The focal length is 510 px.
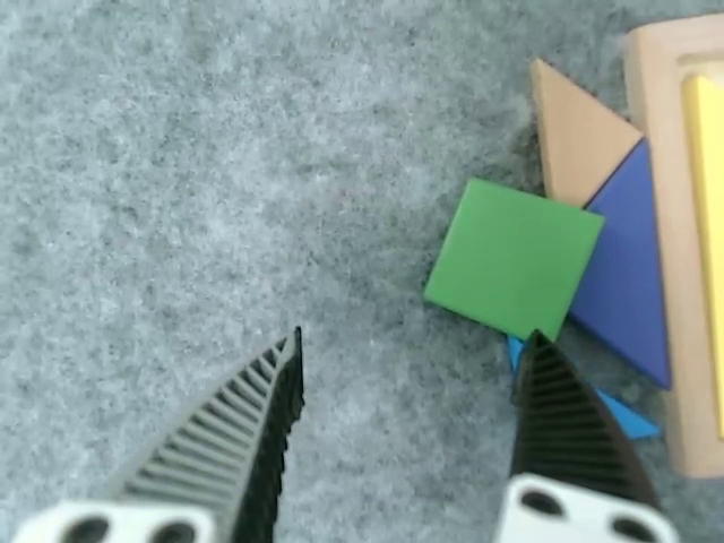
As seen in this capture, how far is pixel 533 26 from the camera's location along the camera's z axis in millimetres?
139

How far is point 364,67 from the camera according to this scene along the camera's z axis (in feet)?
0.47

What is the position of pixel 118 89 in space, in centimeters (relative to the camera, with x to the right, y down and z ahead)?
(-6.8, -5.2, 15.2)

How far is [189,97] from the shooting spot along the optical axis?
5.86 inches

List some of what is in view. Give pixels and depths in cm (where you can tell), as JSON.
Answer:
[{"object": "green square", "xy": [515, 258], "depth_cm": 13.1}, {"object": "tan triangle", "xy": [577, 129], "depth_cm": 13.5}, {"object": "purple triangle", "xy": [628, 266], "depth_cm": 13.3}, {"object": "light blue triangle", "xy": [617, 413]}]

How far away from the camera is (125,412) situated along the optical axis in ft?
0.50

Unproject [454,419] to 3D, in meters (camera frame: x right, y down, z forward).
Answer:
(0.030, 0.043, 0.146)

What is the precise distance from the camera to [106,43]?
152 mm

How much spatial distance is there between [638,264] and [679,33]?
0.06m

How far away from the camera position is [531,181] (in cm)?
14.2

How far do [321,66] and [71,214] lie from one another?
85 mm

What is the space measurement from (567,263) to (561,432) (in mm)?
45

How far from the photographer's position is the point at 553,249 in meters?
0.13

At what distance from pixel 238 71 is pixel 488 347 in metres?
0.10

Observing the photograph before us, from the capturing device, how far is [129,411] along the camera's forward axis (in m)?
0.15
